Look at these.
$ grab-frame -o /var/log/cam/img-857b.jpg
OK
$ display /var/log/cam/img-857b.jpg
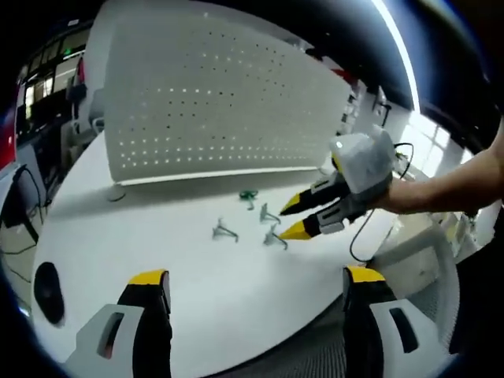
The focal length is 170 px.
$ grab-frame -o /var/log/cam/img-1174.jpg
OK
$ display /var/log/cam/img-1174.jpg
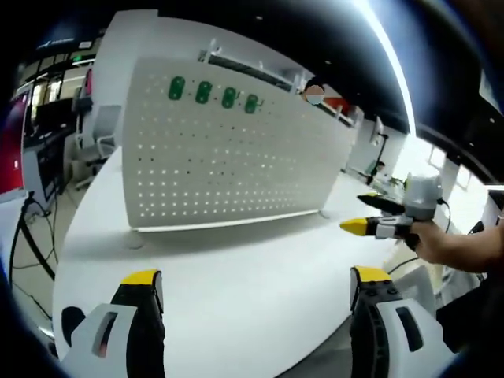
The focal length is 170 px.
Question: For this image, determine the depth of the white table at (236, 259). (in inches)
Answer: 13.9

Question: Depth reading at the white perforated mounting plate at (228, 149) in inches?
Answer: 13.7

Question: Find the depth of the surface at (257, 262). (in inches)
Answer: 14.4

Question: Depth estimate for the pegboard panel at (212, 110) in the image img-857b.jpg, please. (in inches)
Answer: 12.5

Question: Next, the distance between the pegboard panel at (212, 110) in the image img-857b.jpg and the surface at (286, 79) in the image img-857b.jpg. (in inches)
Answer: 8.0

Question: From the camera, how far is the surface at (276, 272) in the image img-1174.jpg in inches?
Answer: 13.7

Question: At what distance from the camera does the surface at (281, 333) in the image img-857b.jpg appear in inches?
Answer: 6.1

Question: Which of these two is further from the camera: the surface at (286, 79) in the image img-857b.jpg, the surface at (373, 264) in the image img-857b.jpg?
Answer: surface at (286, 79) in the image img-857b.jpg

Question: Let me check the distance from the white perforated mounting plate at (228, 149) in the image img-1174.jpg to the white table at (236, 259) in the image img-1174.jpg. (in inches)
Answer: 9.5

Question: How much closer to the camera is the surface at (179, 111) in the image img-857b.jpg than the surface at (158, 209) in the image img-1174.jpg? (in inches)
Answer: 1.8

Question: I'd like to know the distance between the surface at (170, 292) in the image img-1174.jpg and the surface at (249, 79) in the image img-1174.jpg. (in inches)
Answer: 17.0

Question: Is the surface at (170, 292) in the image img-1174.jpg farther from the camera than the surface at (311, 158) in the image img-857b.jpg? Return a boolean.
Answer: false

